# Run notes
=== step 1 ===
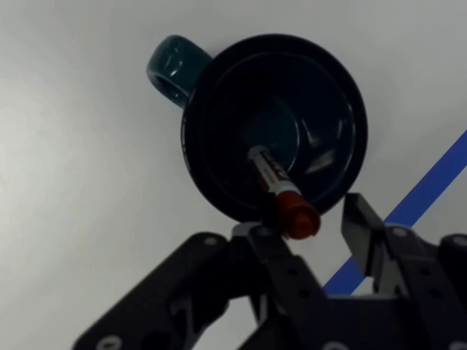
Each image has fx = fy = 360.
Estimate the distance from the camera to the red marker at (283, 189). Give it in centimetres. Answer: 18.1
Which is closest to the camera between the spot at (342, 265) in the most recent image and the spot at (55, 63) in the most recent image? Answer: spot at (55, 63) in the most recent image
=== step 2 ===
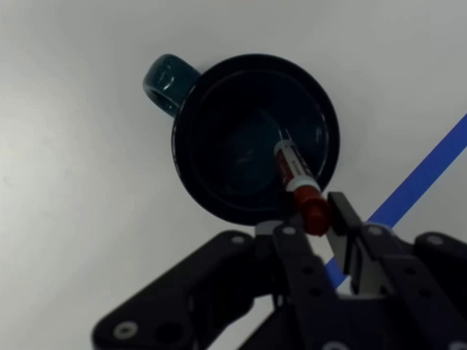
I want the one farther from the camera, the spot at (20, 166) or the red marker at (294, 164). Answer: spot at (20, 166)
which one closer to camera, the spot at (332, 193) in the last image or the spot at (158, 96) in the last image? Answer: spot at (332, 193) in the last image
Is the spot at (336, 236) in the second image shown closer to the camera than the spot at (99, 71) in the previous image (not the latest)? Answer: yes
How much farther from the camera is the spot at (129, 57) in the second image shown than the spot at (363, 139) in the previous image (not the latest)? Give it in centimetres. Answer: 7.6
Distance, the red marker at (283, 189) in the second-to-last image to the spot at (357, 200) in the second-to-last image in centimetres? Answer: 3.9
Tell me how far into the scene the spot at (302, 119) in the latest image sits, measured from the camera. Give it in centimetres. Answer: 24.6
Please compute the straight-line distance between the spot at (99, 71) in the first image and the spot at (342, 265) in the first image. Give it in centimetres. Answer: 24.1
